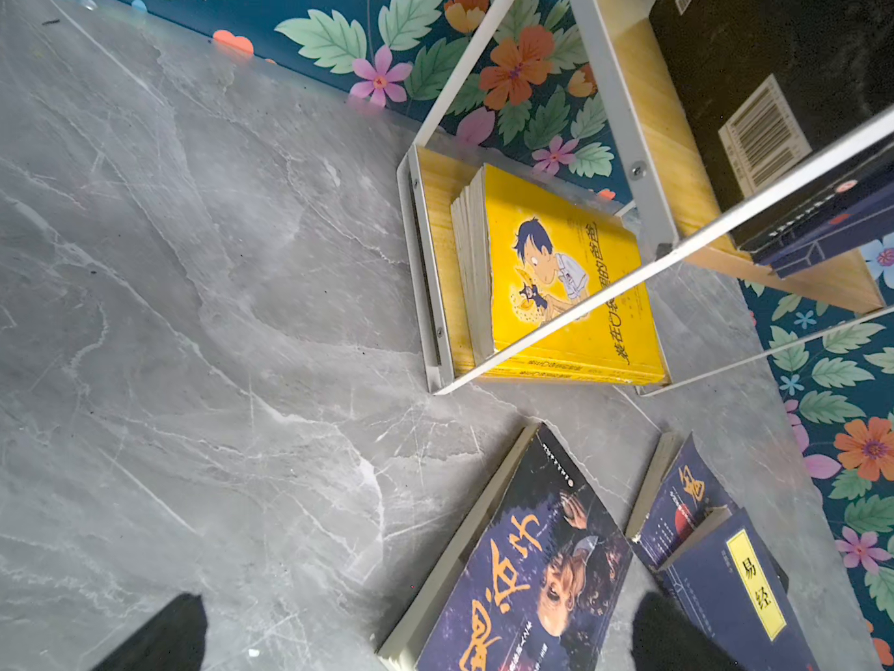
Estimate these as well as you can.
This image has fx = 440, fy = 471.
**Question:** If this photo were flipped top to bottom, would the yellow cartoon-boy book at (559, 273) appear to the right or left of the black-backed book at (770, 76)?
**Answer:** left

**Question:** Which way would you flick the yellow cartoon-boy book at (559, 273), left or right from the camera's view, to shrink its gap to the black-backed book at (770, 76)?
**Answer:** right

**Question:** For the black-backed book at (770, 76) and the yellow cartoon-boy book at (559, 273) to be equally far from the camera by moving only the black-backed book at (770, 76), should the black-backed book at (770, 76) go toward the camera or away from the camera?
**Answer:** away from the camera

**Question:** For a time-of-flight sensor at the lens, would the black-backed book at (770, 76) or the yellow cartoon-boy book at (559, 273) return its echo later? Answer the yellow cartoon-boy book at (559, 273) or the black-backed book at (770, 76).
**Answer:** the yellow cartoon-boy book

